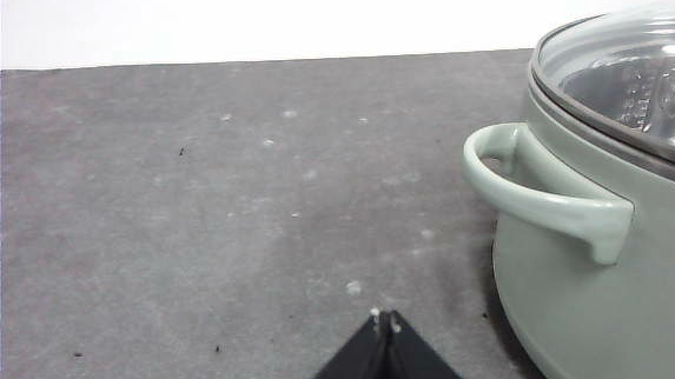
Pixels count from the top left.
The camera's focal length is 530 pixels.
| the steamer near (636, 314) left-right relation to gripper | right |
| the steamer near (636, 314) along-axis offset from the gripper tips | 1.8 in |
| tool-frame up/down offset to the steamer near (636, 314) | 0.9 in down |
